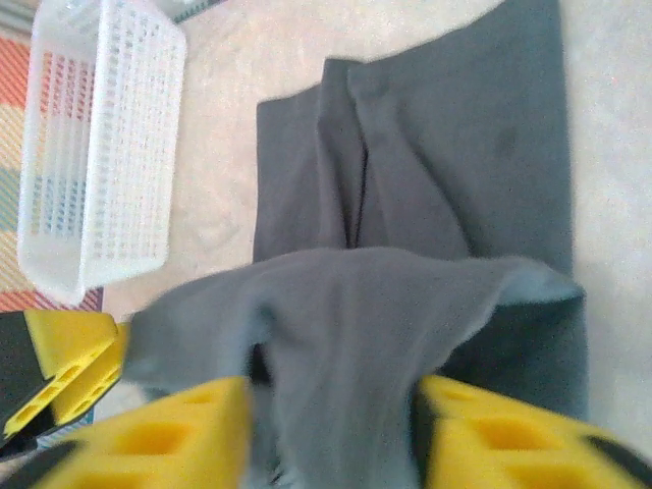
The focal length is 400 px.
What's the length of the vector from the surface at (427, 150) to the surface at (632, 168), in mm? 107 mm
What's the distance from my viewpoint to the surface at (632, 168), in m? 0.187 m
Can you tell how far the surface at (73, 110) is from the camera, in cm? 55.9 cm
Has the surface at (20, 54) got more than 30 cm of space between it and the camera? yes
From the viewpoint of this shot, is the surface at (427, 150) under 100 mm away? no
